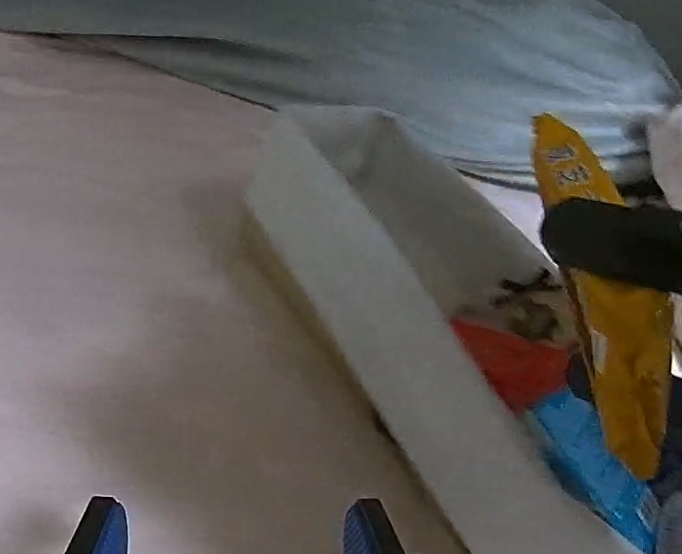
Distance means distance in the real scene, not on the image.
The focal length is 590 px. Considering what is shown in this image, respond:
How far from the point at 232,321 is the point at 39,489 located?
0.506 feet

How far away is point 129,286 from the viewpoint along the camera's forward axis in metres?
0.324

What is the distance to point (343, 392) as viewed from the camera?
339 millimetres

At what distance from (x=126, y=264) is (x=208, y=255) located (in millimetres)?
57

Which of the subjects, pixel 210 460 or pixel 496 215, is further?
pixel 496 215

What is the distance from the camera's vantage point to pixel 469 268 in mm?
377

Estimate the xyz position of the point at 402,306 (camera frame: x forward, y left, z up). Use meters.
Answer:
(0.277, -0.029, -0.014)

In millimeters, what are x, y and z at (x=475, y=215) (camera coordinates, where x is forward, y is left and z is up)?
(374, -87, 41)

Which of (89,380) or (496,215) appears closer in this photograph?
(89,380)

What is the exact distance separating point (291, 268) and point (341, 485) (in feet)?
0.410

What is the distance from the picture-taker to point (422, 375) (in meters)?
0.269

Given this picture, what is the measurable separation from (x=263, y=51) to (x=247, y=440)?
0.393m

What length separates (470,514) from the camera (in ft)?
0.849

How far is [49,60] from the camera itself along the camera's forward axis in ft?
1.593

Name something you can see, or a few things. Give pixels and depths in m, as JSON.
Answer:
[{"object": "white box", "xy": [377, 306], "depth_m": 0.290}, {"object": "packet", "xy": [618, 343], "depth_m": 0.148}]

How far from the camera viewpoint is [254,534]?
248mm

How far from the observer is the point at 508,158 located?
0.654 meters

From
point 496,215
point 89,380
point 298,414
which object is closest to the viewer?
point 89,380
